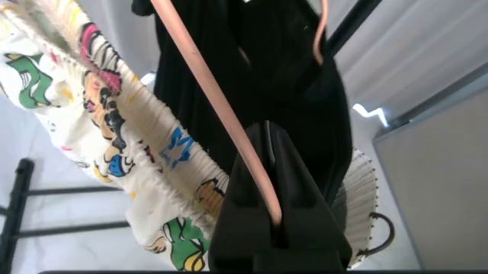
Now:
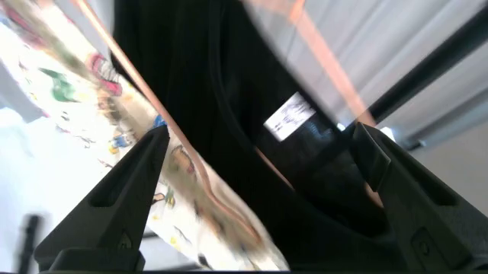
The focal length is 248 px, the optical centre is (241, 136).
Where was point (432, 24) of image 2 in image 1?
out of view
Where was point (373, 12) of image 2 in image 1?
out of view
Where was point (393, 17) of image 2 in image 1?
out of view
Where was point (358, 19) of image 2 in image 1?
out of view
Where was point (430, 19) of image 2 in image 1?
out of view
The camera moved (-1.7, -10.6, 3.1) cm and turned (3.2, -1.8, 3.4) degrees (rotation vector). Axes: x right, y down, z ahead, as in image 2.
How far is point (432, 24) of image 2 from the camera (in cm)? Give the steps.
Same point in image 1: out of view, so can't triangulate
Depth ≈ 85.3 cm
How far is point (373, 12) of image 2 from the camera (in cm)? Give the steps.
Same point in image 1: out of view, so can't triangulate
Depth ≈ 79.5 cm
